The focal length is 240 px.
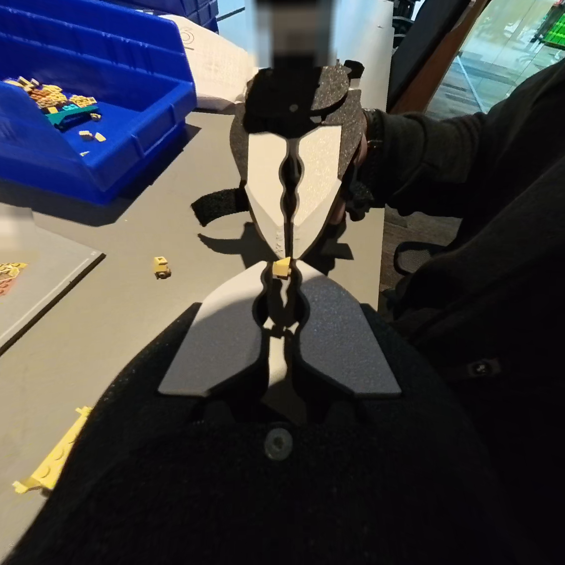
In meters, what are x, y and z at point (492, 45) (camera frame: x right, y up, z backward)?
(3.068, 3.473, -3.469)

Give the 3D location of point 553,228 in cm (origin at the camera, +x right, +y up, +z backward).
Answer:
(16.9, 3.3, -14.8)

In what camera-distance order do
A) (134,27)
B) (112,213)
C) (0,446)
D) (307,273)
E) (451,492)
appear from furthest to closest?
1. (134,27)
2. (112,213)
3. (0,446)
4. (307,273)
5. (451,492)

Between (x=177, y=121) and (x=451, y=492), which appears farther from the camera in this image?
(x=177, y=121)

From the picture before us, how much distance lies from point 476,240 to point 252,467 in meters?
0.24

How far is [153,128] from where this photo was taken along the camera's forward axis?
25.1cm

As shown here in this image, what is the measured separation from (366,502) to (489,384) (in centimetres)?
16.5

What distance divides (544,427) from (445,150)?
0.28 m

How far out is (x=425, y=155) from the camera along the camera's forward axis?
10.58 inches

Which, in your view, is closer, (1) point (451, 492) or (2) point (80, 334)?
(1) point (451, 492)

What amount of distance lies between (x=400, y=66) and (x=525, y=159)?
2.423 ft

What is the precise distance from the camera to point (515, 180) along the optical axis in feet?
0.70

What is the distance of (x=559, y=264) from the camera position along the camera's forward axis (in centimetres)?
13.7

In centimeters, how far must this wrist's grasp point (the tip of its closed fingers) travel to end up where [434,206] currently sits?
28.2

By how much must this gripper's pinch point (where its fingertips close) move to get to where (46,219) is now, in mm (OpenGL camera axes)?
(-220, 48, -79)

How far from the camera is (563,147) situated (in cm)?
18.2

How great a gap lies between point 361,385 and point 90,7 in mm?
459

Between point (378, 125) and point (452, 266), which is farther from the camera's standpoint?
point (378, 125)

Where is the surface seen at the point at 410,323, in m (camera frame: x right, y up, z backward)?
(0.120, -0.039, -0.223)

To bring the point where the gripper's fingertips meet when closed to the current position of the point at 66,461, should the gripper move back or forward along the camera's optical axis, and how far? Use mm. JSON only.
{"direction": "back", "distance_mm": 93}

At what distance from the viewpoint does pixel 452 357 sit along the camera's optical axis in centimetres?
17.8

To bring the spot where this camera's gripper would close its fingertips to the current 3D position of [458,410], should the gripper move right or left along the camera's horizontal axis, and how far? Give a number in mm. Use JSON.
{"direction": "right", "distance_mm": 44}

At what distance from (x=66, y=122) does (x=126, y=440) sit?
420 mm

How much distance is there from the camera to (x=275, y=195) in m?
0.15

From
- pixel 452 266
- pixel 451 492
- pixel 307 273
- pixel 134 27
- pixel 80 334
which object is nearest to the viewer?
pixel 451 492

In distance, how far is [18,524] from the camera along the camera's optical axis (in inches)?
4.72

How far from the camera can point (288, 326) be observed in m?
0.20
